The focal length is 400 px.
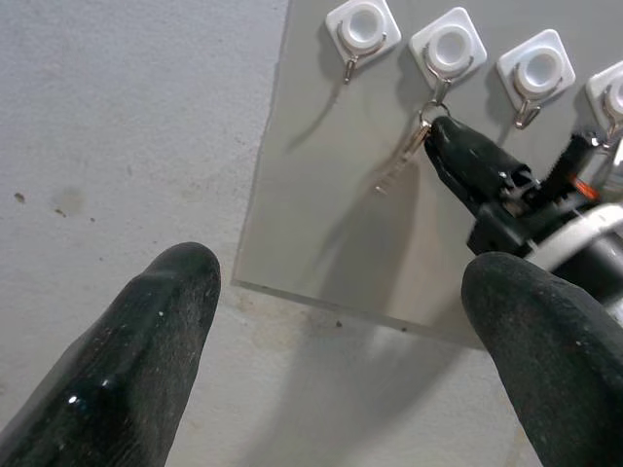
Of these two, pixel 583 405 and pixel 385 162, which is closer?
pixel 583 405

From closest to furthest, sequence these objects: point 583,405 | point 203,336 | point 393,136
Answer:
point 583,405
point 203,336
point 393,136

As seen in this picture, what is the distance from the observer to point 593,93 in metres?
0.261

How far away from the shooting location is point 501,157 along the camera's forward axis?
0.220 meters

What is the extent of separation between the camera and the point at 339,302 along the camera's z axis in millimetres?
313

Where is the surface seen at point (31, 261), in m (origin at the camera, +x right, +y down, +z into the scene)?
(-0.237, 0.024, 0.324)

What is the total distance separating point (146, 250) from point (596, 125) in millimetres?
341

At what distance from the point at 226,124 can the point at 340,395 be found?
0.782 ft

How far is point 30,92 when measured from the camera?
0.954ft

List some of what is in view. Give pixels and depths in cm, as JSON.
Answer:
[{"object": "keys", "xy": [401, 159], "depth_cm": 28.2}]

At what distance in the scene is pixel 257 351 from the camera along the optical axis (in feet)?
1.076

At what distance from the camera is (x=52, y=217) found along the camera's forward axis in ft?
1.029

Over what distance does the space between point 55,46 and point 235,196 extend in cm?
16.6

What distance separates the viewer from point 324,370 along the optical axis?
329 mm

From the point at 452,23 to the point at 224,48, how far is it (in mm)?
155

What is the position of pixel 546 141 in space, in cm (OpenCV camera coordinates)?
(15.8, -6.3, 27.1)

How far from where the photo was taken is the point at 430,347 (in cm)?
31.9

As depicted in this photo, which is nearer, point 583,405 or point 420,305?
point 583,405
